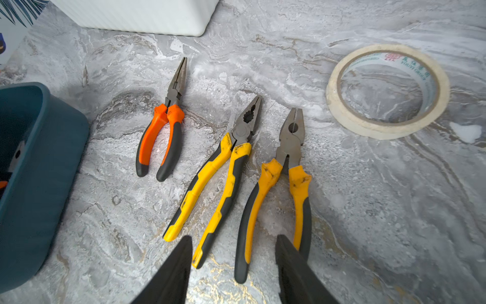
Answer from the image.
[request] The teal storage box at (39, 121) — how far ahead of the fingertips along the approach axis?
[reply] 12.1 cm
[request] The yellow pliers at (235, 147) — how far ahead of the fingertips along the approach axis?
[reply] 10.3 cm
[request] The amber-handled pliers at (167, 113) — how far ahead of the fingertips along the approach axis?
[reply] 14.6 cm
[request] The tape roll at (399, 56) — how far ahead of the fingertips along the approach axis?
[reply] 14.1 cm
[request] Compute the lateral displacement of the tape roll from the center of the fingertips.
[reply] Right 17.3 cm
